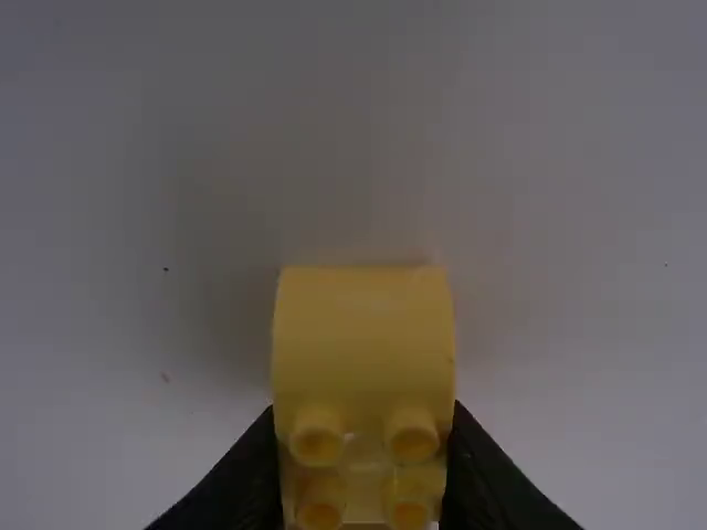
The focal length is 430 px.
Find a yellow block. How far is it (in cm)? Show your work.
Location: (365, 334)
Opposite edges: (274, 398), (453, 398)
Span in the image = 453 - 274 = 179 px
Actual span ≈ 3.1 cm
Distance = focal length * actual span / span in the image = 430 * 3.1 / 179 = 7.4 cm
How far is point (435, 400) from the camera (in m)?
0.074
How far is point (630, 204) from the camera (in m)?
0.084
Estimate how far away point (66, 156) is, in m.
0.069
